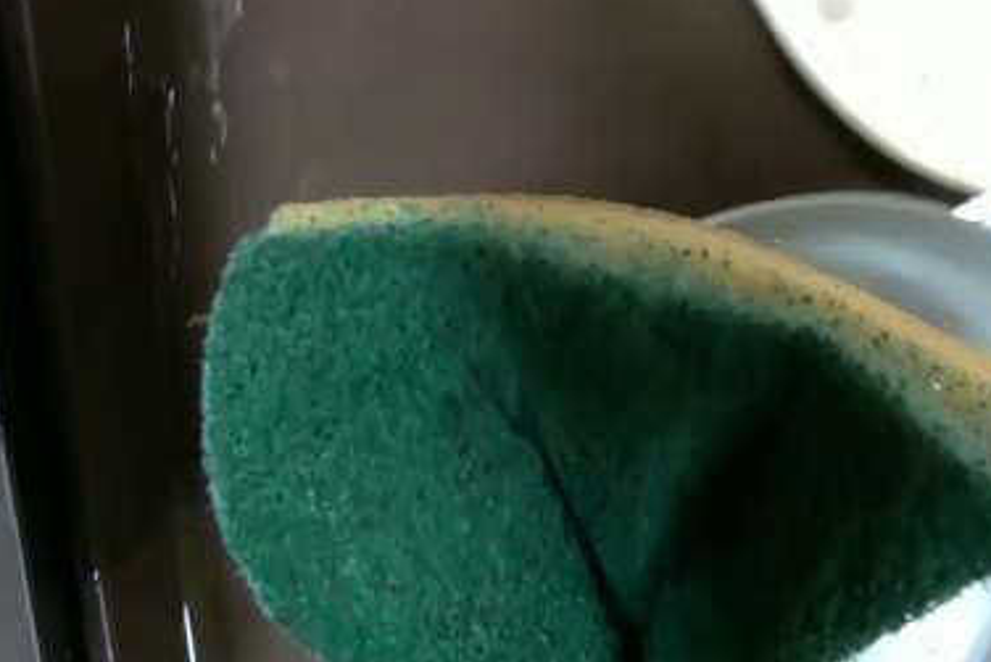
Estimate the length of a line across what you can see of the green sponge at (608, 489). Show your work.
Actual size ≈ 5.8 cm
Edge pixels: (220, 295), (887, 629)
Apparent size = sqrt((887 - 220)^2 + (629 - 295)^2) = 746 px
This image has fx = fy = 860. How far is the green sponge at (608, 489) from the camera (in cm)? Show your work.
Distance from the camera = focal length * actual size / apparent size = 860 * 5.8 / 746 = 6.7 cm
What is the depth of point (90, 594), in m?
0.152
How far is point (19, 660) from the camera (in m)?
0.152
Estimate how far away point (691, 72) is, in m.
0.158
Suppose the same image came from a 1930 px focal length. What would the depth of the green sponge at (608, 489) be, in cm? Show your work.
Distance from the camera = focal length * actual size / apparent size = 1930 * 5.8 / 746 = 15.0 cm
